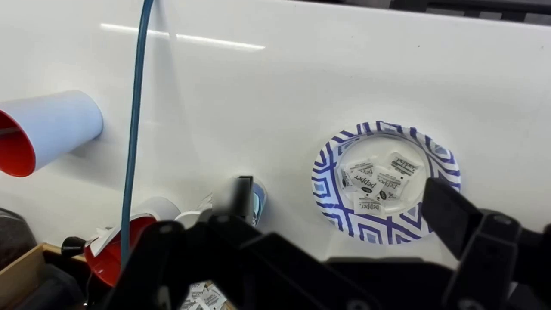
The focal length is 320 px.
[request] Checking: how far is the plate seen at x=323, y=185 from my camera right now, in inches? Answer in a sentence.
[reply] In this image, the depth of the plate seen at x=323, y=185 is roughly 14.3 inches.
[request] What's the z-distance of pixel x=86, y=46 from the camera, in inches? Answer in a sentence.
[reply] Looking through the camera, pixel x=86, y=46 is about 16.3 inches away.
[request] Pixel x=142, y=228 — depth, in inches? Answer in a sentence.
[reply] Relative to the camera, pixel x=142, y=228 sits at a depth of 17.5 inches.
[request] Using depth, how far is the plate seen at x=323, y=185 from pixel x=174, y=208, in inches? Answer in a sentence.
[reply] A straight line from the plate seen at x=323, y=185 to pixel x=174, y=208 would be 9.7 inches long.
[request] What's the 3D distance pixel x=196, y=18 to pixel x=86, y=46, in inches? Answer in a sentence.
[reply] The distance separating pixel x=196, y=18 and pixel x=86, y=46 is roughly 6.7 inches.
[request] Report the depth value at pixel x=196, y=18. Report lengths in inches. Answer in a sentence.
[reply] Looking through the camera, pixel x=196, y=18 is about 14.0 inches away.
[request] Is the camera more than 30 inches away from pixel x=174, y=208? Answer yes or no.
[reply] No.
